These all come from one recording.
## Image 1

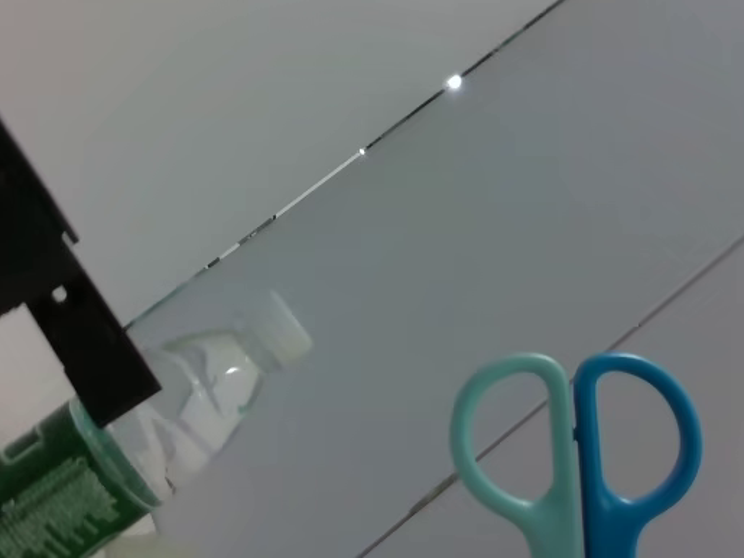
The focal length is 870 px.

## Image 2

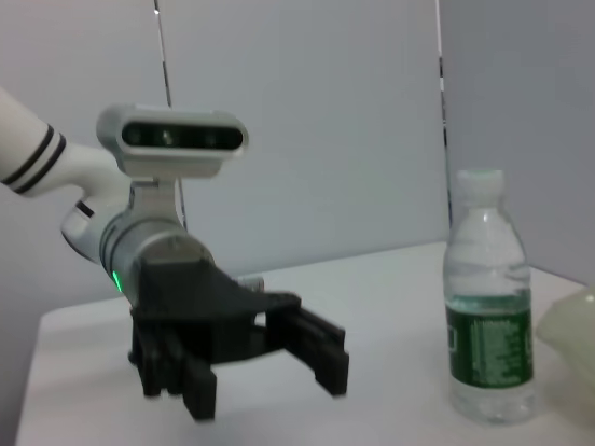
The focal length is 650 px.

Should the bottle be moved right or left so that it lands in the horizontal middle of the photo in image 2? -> left
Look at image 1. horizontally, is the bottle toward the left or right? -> left
